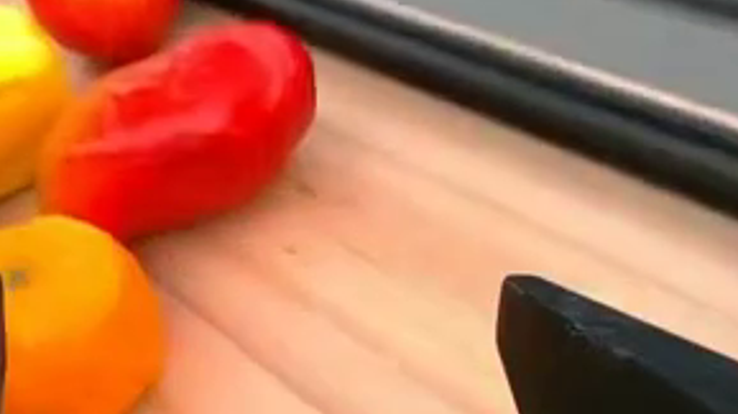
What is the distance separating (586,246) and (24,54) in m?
0.226

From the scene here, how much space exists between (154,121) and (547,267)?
0.473ft

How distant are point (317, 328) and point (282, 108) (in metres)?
0.080

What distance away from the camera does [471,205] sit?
1.040 ft

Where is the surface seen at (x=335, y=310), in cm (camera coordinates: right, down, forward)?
(-1.2, 3.6, 29.4)

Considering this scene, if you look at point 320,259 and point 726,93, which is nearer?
point 320,259

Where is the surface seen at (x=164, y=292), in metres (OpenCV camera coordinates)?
(-0.076, 0.032, 0.305)

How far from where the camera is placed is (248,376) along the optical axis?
28.1 cm

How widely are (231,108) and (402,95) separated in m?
0.088

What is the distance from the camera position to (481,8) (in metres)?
1.646

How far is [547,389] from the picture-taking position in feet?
0.335

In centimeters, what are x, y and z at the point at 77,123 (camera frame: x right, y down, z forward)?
(-10.9, -3.1, 29.7)

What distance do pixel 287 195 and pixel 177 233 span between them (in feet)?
0.151

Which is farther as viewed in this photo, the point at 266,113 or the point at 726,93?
the point at 726,93

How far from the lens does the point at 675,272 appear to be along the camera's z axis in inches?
11.45

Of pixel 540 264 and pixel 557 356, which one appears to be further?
pixel 540 264

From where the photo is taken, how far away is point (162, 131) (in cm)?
29.1

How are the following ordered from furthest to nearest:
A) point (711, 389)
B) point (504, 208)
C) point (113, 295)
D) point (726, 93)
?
point (726, 93) > point (504, 208) > point (113, 295) > point (711, 389)

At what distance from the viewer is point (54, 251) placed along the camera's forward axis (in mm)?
260

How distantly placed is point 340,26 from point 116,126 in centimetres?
11.6

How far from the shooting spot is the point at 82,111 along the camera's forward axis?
300mm

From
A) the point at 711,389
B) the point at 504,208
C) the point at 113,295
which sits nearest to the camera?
the point at 711,389

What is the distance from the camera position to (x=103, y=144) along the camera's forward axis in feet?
0.951
